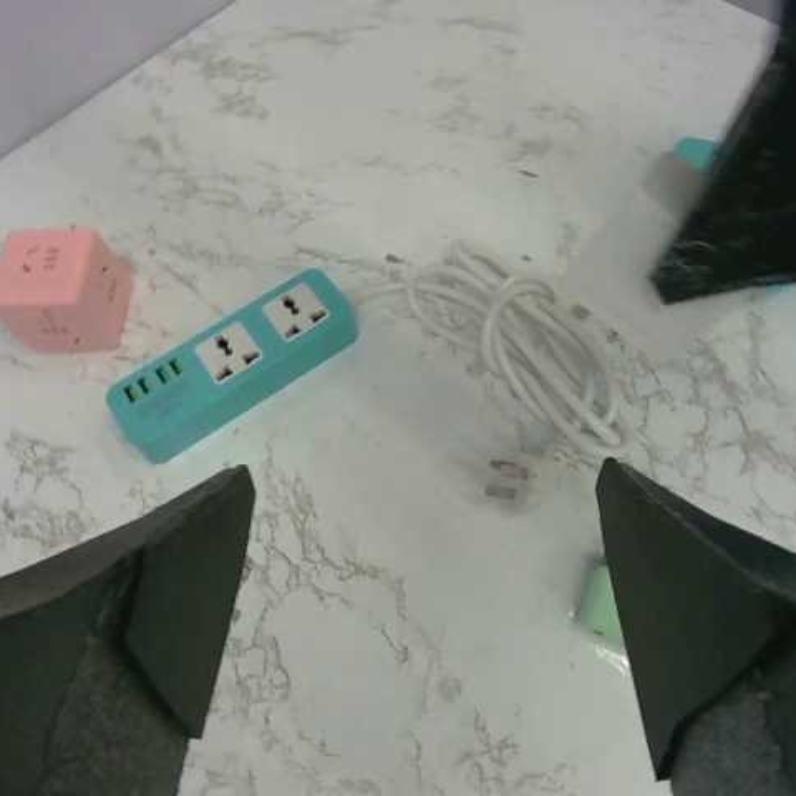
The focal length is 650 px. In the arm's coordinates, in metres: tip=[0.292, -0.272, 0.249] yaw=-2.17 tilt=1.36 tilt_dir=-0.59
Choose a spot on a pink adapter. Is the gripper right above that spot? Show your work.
Pink adapter: pixel (62, 289)
Where the gripper would land: (441, 630)
Error right in the image ≈ -0.230 m
Error up in the image ≈ 0.190 m
Image right, in the arm's axes = (cos(yaw), sin(yaw)) = (cos(-2.17), sin(-2.17)) = (-0.564, -0.826)
Image up, in the arm's axes = (-sin(yaw), cos(yaw)) = (0.826, -0.564)
Move = error right × image right + error up × image up = -0.230 × (-0.564, -0.826) + 0.190 × (0.826, -0.564) = (0.287, 0.083) m
New position = tip + move = (0.292, -0.272) + (0.287, 0.083) = (0.579, -0.189) m
Length of the move = √(0.287² + 0.083²) = 0.299 m
Lined up (within 0.02 m)? 0.299 ≥ 0.02, so no
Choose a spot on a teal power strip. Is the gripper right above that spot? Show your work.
Teal power strip: pixel (191, 390)
Where the gripper would land: (441, 630)
Error right in the image ≈ -0.150 m
Error up in the image ≈ 0.135 m
Image right, in the arm's axes = (cos(yaw), sin(yaw)) = (cos(-2.17), sin(-2.17)) = (-0.564, -0.826)
Image up, in the arm's axes = (-sin(yaw), cos(yaw)) = (0.826, -0.564)
Move = error right × image right + error up × image up = -0.150 × (-0.564, -0.826) + 0.135 × (0.826, -0.564) = (0.196, 0.048) m
New position = tip + move = (0.292, -0.272) + (0.196, 0.048) = (0.488, -0.224) m
Length of the move = √(0.196² + 0.048²) = 0.202 m
Lined up (within 0.02 m)? 0.202 ≥ 0.02, so no
